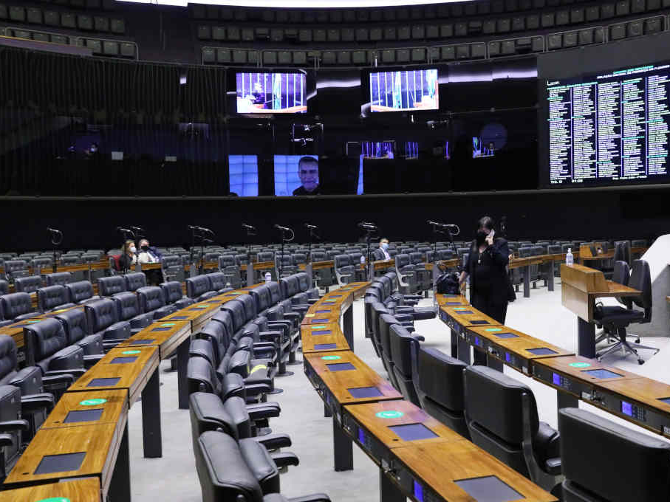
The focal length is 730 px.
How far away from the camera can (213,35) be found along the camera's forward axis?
71.7 feet

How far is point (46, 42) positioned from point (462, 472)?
2036 centimetres

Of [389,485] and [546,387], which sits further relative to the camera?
[546,387]

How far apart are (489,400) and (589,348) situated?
424 centimetres

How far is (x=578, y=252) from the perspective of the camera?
49.3 feet

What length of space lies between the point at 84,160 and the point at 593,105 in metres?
12.5

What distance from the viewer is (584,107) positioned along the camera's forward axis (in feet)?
52.8

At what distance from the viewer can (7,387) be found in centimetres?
373

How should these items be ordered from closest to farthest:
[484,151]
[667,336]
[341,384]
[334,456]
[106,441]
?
[106,441], [341,384], [334,456], [667,336], [484,151]

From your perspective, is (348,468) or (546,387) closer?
(348,468)

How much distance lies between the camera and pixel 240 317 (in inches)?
242

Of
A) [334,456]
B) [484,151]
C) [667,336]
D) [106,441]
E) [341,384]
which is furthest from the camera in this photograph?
[484,151]

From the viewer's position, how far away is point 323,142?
2019 centimetres

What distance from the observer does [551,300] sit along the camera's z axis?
11.5m

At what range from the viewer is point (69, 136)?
18.9m

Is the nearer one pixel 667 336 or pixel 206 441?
pixel 206 441

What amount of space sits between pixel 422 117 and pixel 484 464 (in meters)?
18.2

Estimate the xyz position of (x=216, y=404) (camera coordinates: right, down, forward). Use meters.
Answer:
(-0.40, 0.52, 2.49)

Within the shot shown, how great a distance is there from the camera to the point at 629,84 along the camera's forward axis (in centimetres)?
1517

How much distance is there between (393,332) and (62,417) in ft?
6.04

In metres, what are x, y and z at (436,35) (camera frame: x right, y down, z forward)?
(2.99, -6.36, 21.32)

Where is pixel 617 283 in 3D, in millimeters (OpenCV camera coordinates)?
(2755, 322, 6922)

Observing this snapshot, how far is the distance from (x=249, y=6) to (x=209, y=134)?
16.4 ft
